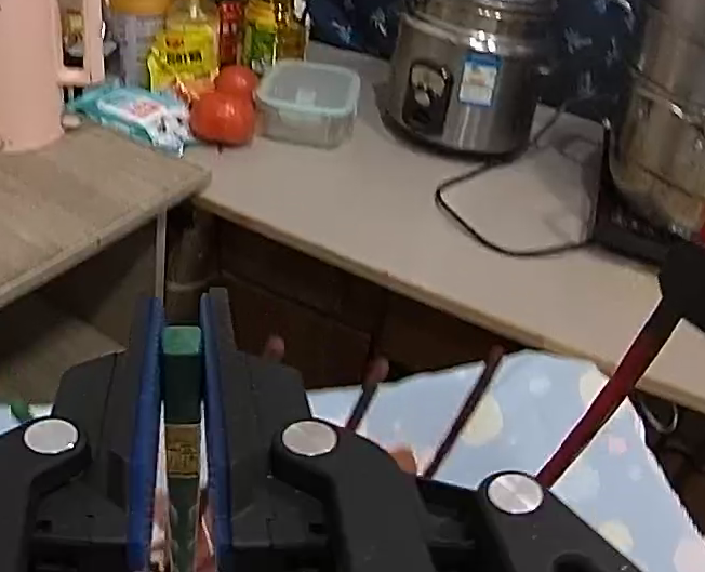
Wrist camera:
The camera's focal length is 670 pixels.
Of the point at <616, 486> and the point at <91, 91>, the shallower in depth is the point at <616, 486>.
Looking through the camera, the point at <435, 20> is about 0.884 m away.
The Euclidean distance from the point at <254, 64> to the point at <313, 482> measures 1.068 m.
